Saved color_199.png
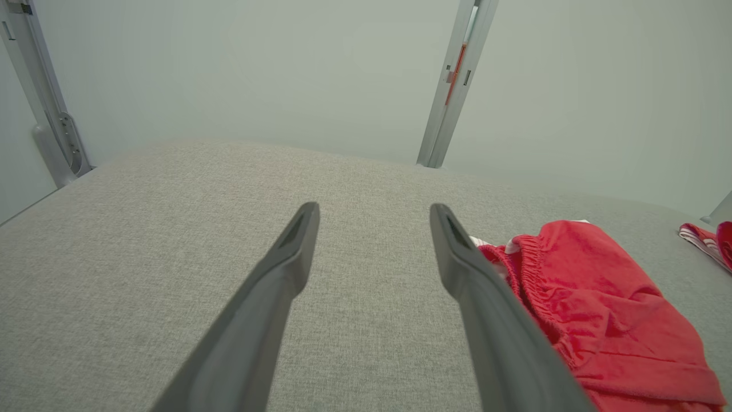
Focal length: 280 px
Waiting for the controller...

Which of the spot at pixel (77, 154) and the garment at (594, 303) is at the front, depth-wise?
garment at (594, 303)
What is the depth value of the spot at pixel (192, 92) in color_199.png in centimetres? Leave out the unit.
70.0
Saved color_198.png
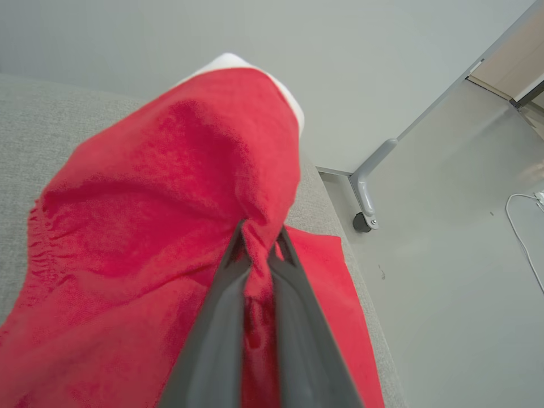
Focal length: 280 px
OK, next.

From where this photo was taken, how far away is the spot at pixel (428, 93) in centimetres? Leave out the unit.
69.3
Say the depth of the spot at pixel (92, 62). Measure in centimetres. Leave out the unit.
49.0
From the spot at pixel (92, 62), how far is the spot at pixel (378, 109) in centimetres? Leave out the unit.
64.2
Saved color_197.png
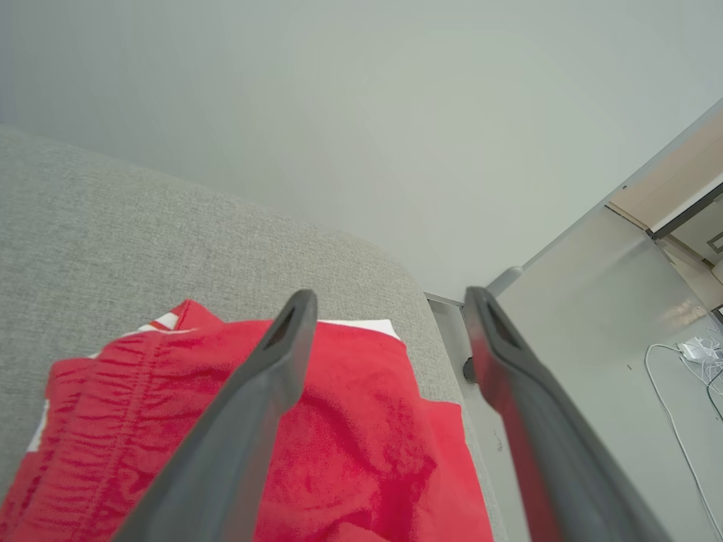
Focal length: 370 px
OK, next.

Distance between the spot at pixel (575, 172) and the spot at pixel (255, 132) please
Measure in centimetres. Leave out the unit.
53.3
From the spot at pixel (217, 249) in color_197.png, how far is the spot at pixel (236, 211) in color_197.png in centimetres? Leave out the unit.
4.9
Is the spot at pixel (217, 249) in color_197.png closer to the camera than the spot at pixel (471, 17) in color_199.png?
yes
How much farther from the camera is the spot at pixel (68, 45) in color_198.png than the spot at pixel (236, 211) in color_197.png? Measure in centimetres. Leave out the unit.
16.1
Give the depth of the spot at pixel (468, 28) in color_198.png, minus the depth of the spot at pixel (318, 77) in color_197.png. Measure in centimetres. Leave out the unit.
8.0
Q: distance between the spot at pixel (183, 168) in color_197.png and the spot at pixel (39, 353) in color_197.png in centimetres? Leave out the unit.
46.3
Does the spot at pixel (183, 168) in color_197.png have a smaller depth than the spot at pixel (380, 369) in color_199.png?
no
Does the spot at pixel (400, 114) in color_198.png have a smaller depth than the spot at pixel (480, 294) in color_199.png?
no
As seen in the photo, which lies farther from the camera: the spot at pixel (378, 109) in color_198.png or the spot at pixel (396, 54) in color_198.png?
spot at pixel (378, 109) in color_198.png
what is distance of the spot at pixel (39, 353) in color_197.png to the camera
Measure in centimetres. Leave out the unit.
16.5
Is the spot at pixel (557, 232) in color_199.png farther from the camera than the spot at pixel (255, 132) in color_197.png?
no
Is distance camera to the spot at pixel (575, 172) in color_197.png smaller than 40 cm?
no
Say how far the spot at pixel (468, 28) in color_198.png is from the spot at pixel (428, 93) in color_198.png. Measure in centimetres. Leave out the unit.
14.9
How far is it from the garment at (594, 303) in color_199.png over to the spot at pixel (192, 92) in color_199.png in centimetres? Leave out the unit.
86.0
